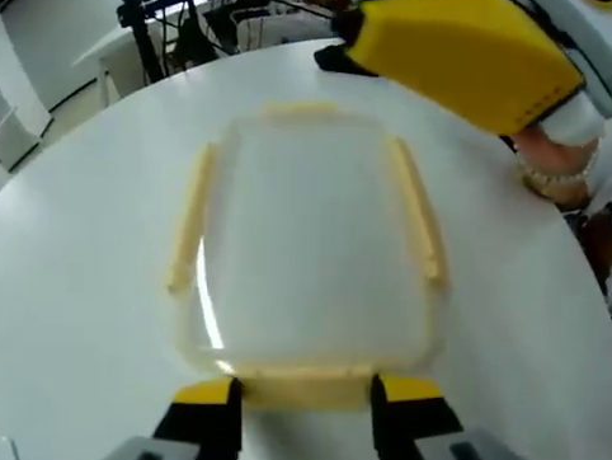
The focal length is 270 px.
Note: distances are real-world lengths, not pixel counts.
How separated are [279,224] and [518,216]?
0.180m

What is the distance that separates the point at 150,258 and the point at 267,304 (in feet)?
0.278

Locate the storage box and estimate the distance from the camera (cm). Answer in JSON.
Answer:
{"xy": [310, 249], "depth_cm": 14.9}

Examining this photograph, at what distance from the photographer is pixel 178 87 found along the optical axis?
0.288 m

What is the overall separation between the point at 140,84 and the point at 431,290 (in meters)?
2.483

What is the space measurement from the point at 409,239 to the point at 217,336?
0.120m

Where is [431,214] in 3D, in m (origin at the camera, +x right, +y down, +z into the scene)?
(0.081, -0.012, 0.160)

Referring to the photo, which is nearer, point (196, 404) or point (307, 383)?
point (196, 404)

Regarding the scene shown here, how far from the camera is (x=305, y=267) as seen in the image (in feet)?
0.472

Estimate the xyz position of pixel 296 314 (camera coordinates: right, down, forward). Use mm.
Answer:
(-5, 42, 130)

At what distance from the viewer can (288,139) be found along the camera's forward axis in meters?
0.203

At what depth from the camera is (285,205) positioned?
16.7 cm

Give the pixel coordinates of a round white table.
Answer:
(56, 370)

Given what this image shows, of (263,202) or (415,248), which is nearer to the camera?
(415,248)

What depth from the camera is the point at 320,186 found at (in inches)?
6.87

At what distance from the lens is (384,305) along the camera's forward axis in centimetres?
13.0

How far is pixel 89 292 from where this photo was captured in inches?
5.46

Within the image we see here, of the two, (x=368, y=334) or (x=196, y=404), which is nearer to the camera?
(x=196, y=404)

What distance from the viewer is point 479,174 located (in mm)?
181
